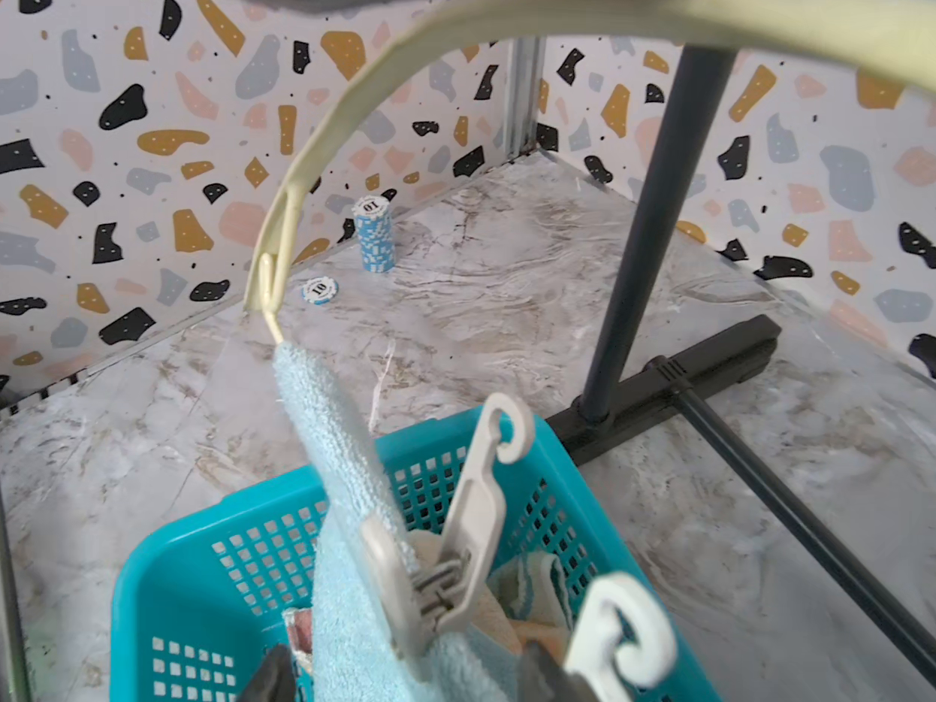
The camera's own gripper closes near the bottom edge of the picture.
How should I move, left or right, to get my gripper in line with the teal basket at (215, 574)?
left
What's the range from the camera to the teal basket (cm)? No need to be exact. Digits only.
31
